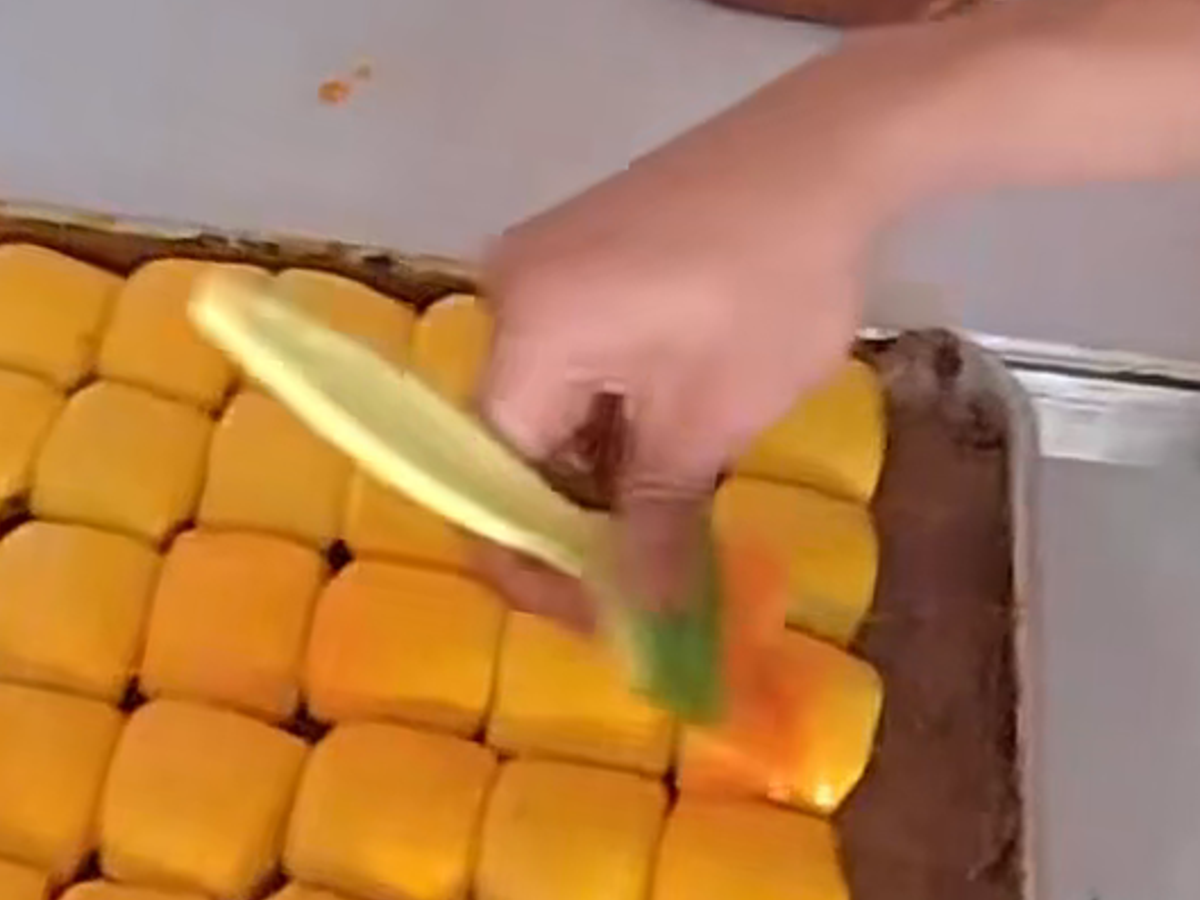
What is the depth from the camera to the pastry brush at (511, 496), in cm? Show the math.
Edge pixels: (203, 271), (789, 736)
Physical span parallel to the image plane ≈ 15.8 cm
Span in pixels = √((789 - 203)² + (736 - 271)²) = 748 px
Focal length ≈ 1570 px
Distance = focal length · physical span / span in pixels = 1570 · 15.8 / 748 = 33.2 cm
